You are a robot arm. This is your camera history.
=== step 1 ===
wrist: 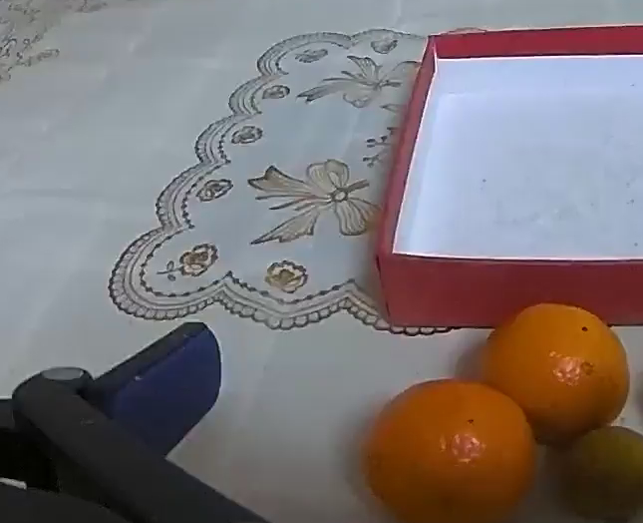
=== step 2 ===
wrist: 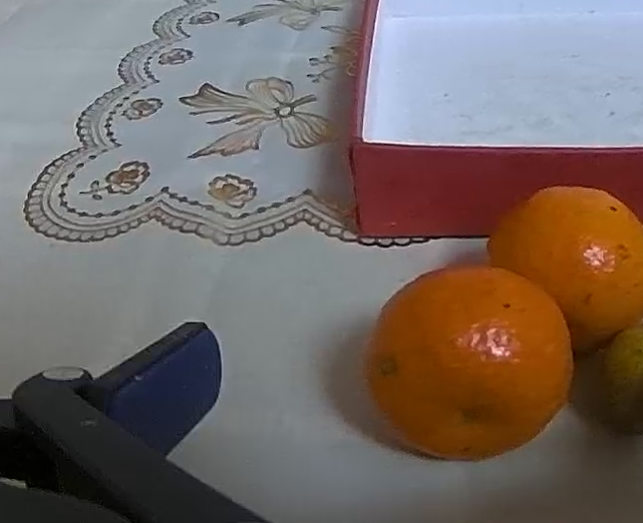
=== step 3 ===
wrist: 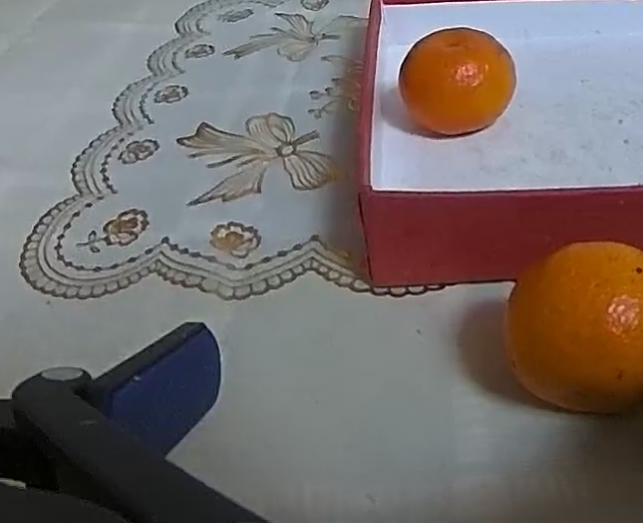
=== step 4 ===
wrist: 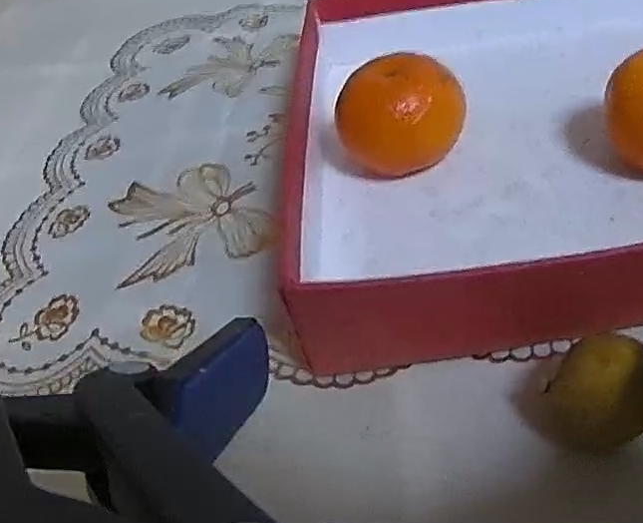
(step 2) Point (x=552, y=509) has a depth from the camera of one hundred forty-nine millimetres.
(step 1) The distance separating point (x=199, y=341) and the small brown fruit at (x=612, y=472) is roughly one hundred thirteen millimetres.
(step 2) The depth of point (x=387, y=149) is two hundred seven millimetres.
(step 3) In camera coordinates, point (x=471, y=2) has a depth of three hundred thirty-nine millimetres.
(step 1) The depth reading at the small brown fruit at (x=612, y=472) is one hundred eighty-one millimetres.
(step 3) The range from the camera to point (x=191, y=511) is seventy-four millimetres.
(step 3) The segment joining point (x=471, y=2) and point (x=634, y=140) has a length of one hundred twenty-two millimetres.
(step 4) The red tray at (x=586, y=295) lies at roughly one hundred seventy-two millimetres from the camera.
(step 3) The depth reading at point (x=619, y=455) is one hundred fifty-nine millimetres.
